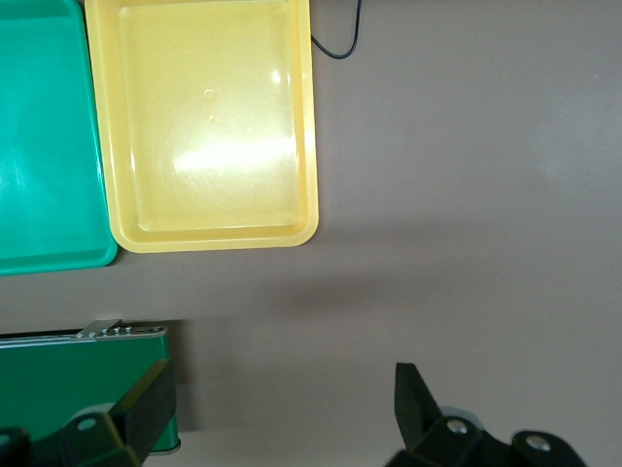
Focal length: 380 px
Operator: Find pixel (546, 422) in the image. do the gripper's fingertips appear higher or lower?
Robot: higher
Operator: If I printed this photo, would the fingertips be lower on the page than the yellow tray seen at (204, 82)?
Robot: yes
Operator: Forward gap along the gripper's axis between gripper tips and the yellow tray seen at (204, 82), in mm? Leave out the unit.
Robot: 343
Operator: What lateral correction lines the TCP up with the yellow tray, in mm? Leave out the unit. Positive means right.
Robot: -125
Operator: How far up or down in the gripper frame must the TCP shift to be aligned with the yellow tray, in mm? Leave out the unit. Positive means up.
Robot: +217
